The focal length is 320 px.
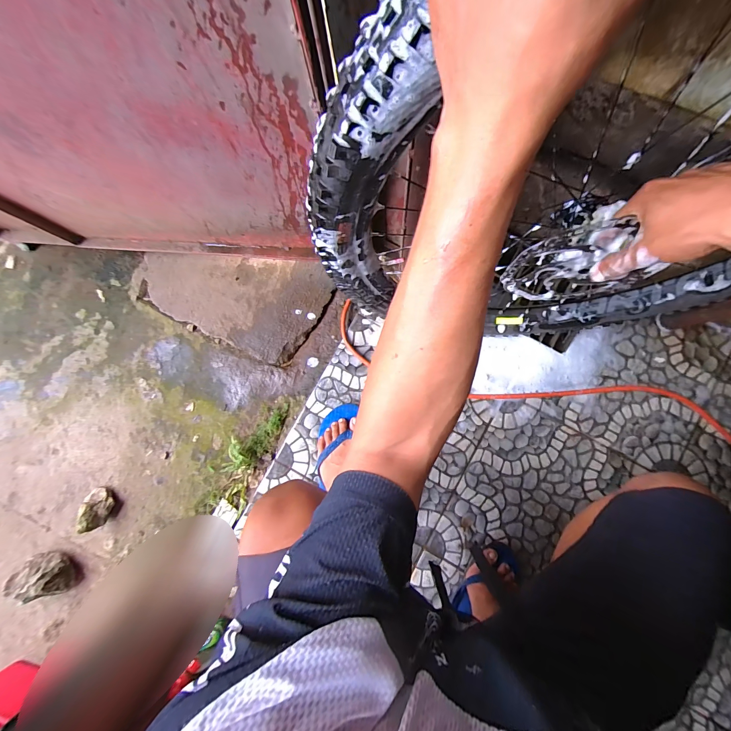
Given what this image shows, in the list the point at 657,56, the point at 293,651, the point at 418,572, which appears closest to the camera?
the point at 293,651

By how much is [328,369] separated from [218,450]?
0.337 meters

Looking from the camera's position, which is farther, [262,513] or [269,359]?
[269,359]

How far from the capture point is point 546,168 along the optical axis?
60.4 centimetres

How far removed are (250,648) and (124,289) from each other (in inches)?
35.12

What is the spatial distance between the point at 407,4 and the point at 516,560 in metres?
0.872

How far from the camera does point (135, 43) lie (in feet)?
1.007

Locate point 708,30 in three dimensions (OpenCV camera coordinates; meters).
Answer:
(0.411, -0.402, 0.381)

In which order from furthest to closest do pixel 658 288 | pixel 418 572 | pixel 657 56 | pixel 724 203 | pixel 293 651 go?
1. pixel 418 572
2. pixel 658 288
3. pixel 657 56
4. pixel 724 203
5. pixel 293 651

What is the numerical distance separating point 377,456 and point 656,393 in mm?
794

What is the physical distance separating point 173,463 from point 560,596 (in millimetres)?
832

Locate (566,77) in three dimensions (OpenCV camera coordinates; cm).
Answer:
(9.1, -13.1, 14.4)

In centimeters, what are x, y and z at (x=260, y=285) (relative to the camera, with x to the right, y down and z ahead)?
(-26.7, -20.2, 80.6)

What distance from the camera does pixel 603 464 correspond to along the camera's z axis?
0.713 meters

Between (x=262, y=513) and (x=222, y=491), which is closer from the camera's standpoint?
(x=262, y=513)

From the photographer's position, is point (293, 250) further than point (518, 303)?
Yes

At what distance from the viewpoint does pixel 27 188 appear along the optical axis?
56.6 cm

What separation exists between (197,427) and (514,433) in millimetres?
755

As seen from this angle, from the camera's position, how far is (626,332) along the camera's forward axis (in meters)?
0.742

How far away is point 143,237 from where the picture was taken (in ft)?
2.422

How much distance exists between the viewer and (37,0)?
0.898 feet

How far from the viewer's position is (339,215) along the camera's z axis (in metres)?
0.344

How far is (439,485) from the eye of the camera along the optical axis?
72.9cm
